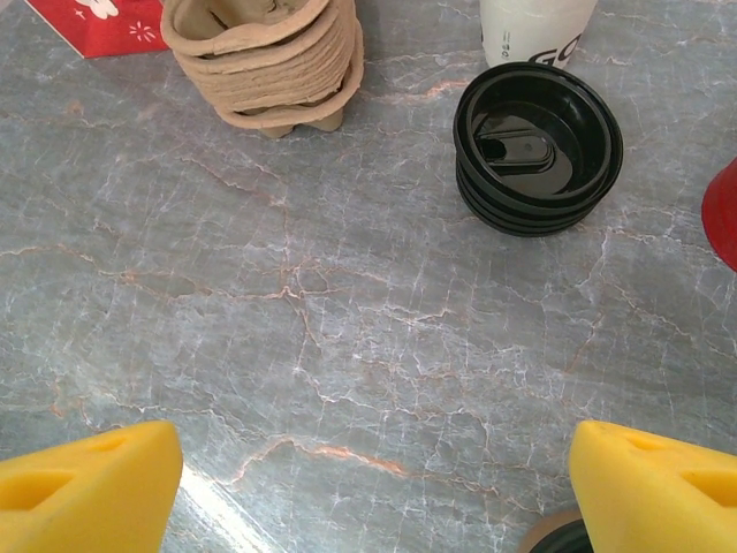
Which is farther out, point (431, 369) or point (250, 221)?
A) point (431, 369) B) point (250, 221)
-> B
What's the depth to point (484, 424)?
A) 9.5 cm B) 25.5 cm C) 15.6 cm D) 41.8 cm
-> B
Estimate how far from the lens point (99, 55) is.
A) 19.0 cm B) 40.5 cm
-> B
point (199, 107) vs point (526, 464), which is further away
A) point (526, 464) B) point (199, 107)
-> B
